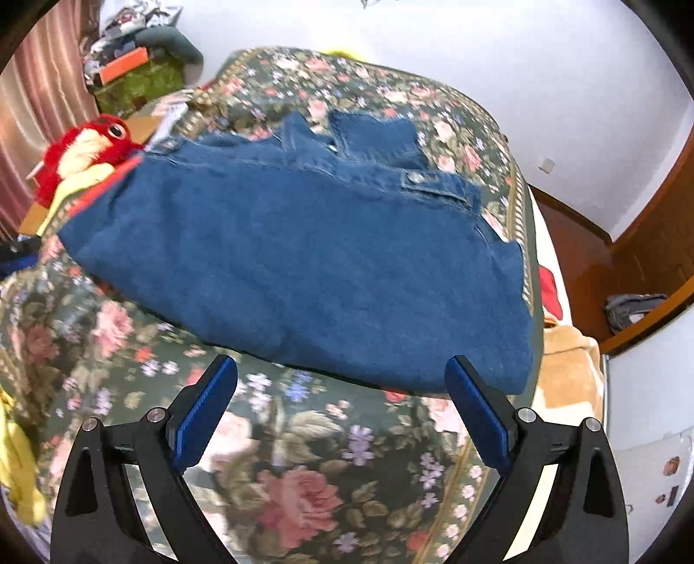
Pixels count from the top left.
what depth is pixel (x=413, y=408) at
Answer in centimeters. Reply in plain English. Pixel (x=413, y=408) lies at roughly 19 cm from the camera.
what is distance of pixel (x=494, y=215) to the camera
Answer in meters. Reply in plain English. Relative to the camera, pixel (x=494, y=215) sits at a depth of 0.37 m.
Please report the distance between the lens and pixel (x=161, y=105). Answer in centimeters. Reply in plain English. Pixel (x=161, y=105) lies at roughly 70 cm from the camera.
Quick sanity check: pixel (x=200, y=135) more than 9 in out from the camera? yes
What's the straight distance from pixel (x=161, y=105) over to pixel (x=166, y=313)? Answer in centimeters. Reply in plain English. Straight-line distance, pixel (x=161, y=105) to pixel (x=166, y=313): 105 cm.
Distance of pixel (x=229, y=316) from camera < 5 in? no
